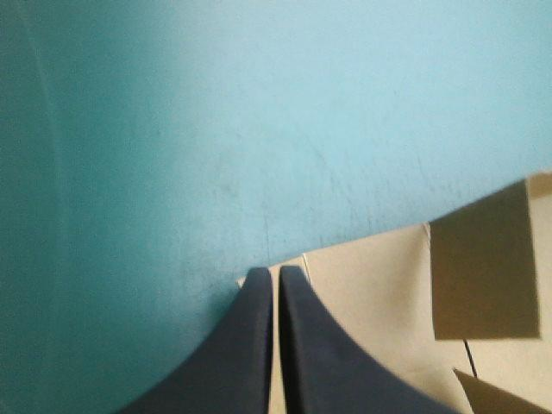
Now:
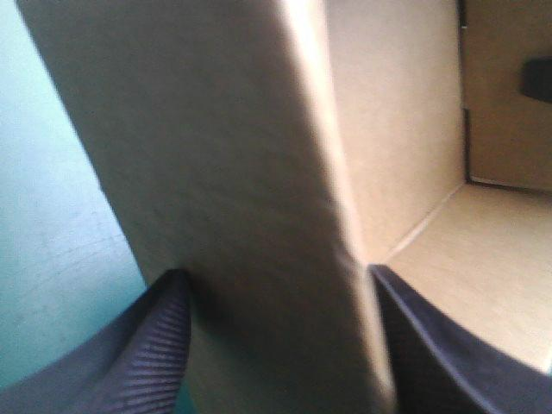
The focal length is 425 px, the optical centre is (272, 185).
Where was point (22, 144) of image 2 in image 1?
[270, 114]
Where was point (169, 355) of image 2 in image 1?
on the gripper
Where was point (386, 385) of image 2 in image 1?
moved
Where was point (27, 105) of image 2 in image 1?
[280, 77]
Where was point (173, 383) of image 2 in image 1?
on the gripper
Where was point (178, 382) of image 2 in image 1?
on the gripper
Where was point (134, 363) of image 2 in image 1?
on the gripper
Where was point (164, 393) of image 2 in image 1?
on the gripper
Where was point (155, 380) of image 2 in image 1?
on the gripper
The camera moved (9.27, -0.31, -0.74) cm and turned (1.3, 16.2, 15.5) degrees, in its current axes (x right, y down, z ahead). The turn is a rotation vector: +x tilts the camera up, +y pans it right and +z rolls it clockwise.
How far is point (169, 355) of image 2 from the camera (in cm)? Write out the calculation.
Match in image 1: it moves with the camera, so can't triangulate
Depth ≈ 9.8 cm
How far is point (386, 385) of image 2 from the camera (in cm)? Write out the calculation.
Match in image 1: it moved, so can't triangulate
Depth ≈ 8.9 cm
